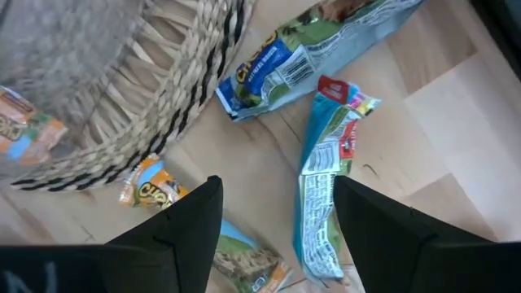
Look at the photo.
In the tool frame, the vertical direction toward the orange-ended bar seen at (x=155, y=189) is down.
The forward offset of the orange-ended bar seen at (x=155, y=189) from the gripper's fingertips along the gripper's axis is 5.7 centimetres.
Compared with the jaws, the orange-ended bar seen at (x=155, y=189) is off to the left.
